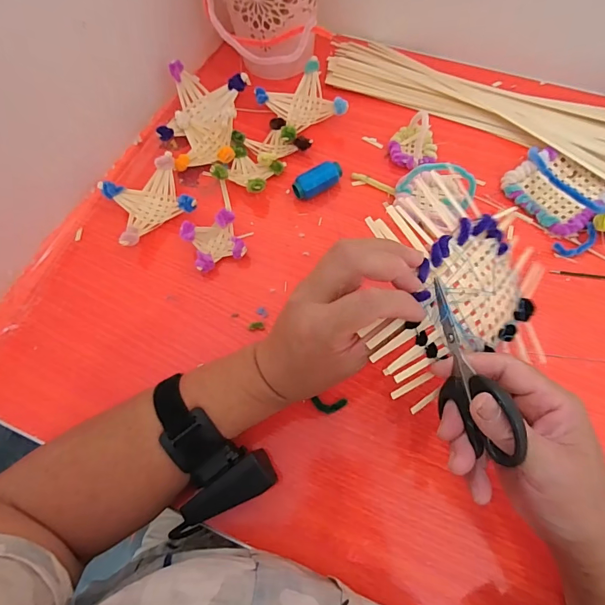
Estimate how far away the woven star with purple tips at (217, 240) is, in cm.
40.2
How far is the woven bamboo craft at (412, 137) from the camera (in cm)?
43.5
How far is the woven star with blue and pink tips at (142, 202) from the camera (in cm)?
41.9
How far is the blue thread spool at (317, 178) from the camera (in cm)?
43.1
